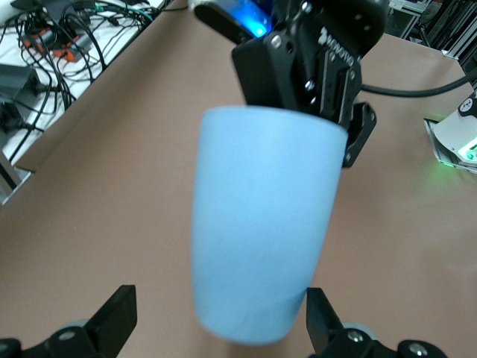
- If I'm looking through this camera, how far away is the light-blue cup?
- The depth is 12.4 cm.
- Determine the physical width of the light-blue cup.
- Best guess: 6.6 cm.
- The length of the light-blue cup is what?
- 11.1 cm or so.
